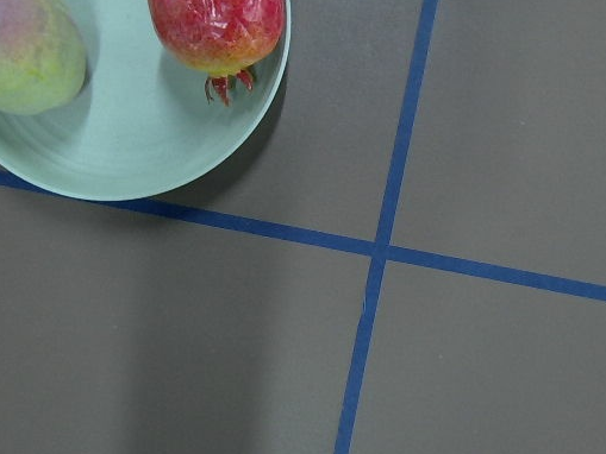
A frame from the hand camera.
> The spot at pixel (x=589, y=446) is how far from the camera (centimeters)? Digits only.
36.2
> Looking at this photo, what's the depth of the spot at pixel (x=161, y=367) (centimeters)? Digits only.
37.5
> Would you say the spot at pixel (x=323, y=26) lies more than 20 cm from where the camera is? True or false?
True.
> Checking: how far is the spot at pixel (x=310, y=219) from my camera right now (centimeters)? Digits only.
37.6
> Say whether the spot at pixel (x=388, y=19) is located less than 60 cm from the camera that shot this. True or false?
True.
